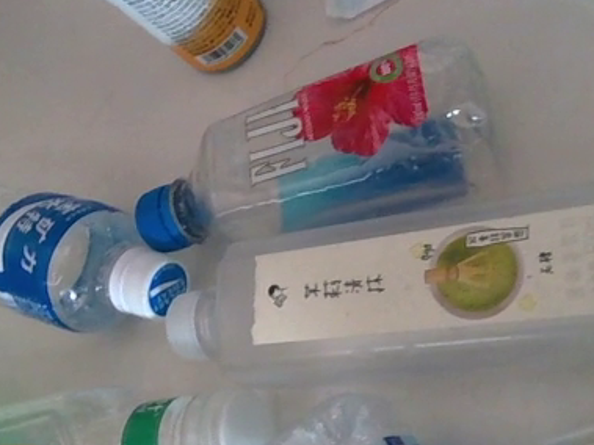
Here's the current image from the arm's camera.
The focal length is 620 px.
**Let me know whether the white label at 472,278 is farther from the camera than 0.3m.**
no

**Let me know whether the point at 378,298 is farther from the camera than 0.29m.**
no

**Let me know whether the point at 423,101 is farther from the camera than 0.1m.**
yes

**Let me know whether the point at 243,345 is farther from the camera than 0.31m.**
no

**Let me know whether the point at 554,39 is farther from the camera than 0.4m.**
no

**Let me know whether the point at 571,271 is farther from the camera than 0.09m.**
yes

